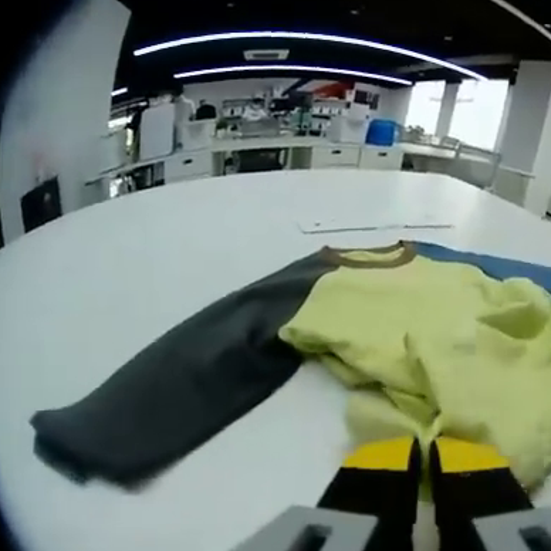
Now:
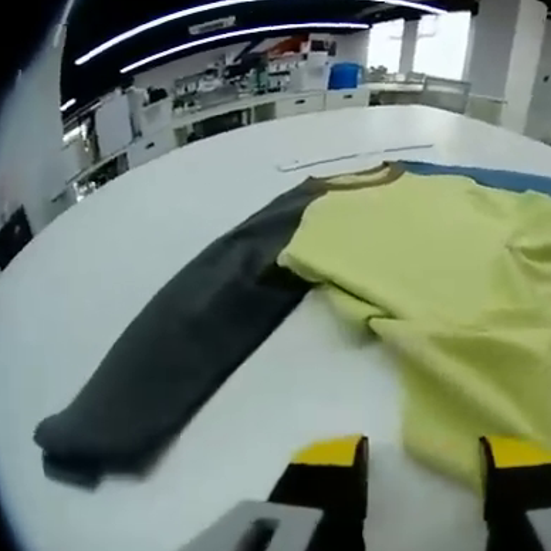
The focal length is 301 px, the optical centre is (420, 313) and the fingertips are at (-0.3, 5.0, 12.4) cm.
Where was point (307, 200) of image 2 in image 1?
[319, 273]
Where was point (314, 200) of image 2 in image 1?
[325, 275]
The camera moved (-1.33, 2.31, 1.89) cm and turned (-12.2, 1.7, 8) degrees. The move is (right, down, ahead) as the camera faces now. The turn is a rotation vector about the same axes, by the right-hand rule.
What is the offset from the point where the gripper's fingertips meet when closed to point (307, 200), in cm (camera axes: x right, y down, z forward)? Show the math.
Same point in image 1: (319, 273)
Lens distortion: too large to triangulate
Estimated depth ~ 29.3 cm
Right of the camera ~ -12.3 cm
Down from the camera ~ -12.2 cm
Offset = (right, down, depth) - fingertips = (-12.3, -12.2, 29.3) - (-0.3, 5.0, 12.4) = (-12.0, -17.2, 16.9) cm
Between the fingers? no
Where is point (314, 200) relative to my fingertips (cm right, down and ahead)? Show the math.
Same point in image 1: (325, 275)
Lens distortion: too large to triangulate
Estimated depth ~ 29.0 cm
Right of the camera ~ -11.3 cm
Down from the camera ~ -12.0 cm
Offset = (right, down, depth) - fingertips = (-11.3, -12.0, 29.0) - (-0.3, 5.0, 12.4) = (-11.0, -17.0, 16.6) cm
Between the fingers? no
